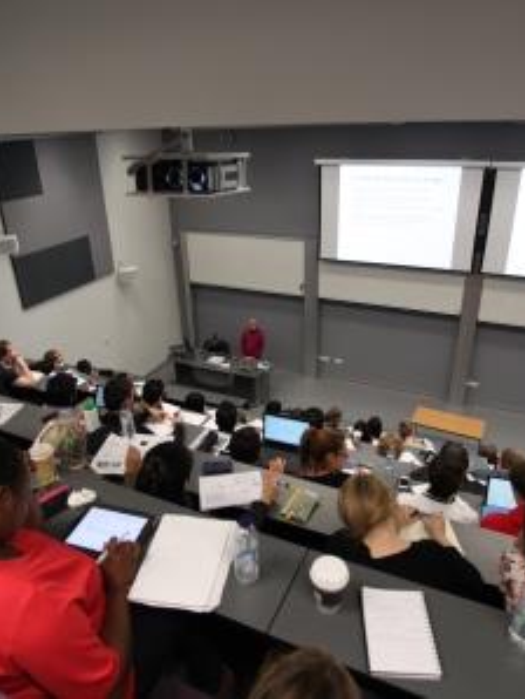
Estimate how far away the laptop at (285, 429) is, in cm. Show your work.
Endpoints: (262, 419), (308, 429)
Actual size ≈ 40.2 cm
Size in pixels = √((308 - 262)² + (429 - 419)²) = 47 px
Focal length ≈ 490 px
Distance from the camera = focal length × actual size / size in pixels = 490 × 40.2 / 47 = 419.1 cm
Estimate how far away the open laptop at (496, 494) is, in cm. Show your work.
Endpoints: (498, 476), (498, 511)
Actual size ≈ 23.1 cm
Size in pixels = 511 - 476 = 35 px
Distance from the camera = focal length × actual size / size in pixels = 490 × 23.1 / 35 = 323.4 cm
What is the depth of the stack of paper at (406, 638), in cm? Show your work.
Endpoints: (401, 589), (401, 678)
Actual size ≈ 23.8 cm
Size in pixels = 678 - 589 = 89 px
Distance from the camera = focal length × actual size / size in pixels = 490 × 23.8 / 89 = 131.0 cm
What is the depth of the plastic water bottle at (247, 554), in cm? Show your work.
Endpoints: (244, 526), (247, 585)
Actual size ≈ 17.7 cm
Size in pixels = √((247 - 244)² + (585 - 526)²) = 59 px
Distance from the camera = focal length × actual size / size in pixels = 490 × 17.7 / 59 = 147.0 cm
